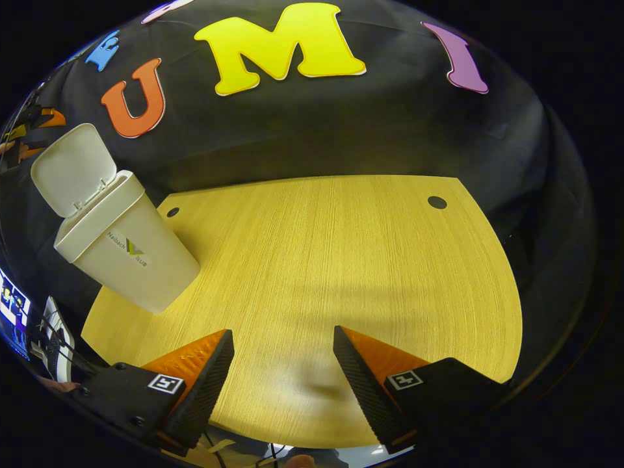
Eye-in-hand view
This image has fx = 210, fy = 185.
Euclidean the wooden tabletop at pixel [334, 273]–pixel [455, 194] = 18.6 inches
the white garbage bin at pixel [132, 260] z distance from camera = 10.5 inches
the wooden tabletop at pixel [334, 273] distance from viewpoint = 15.6 inches
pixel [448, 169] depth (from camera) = 20.1 inches
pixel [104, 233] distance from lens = 8.1 inches
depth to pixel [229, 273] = 16.6 inches
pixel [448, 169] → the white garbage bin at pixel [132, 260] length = 32.8 inches
